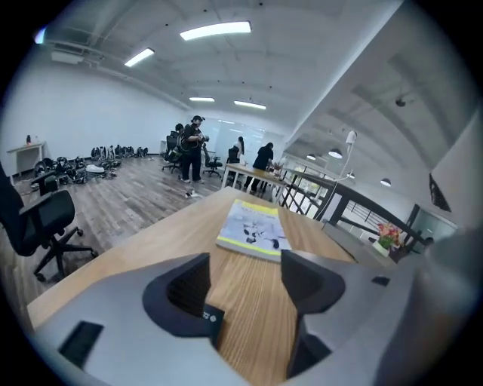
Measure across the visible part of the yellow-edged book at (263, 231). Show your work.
True span ≈ 18.7 cm
Opposite edges: (224, 221), (286, 238)
Apparent span = √((286 − 224)² + (238 − 221)²) = 64 px
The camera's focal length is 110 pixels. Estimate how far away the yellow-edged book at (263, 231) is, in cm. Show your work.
Depth = focal length × true span ÷ apparent span = 110 × 18.7 ÷ 64 = 32.1 cm
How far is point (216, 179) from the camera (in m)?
3.574
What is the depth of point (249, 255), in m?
0.241
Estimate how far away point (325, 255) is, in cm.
30.8
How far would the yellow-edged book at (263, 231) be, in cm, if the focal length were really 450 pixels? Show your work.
Depth = focal length × true span ÷ apparent span = 450 × 18.7 ÷ 64 = 131.5 cm
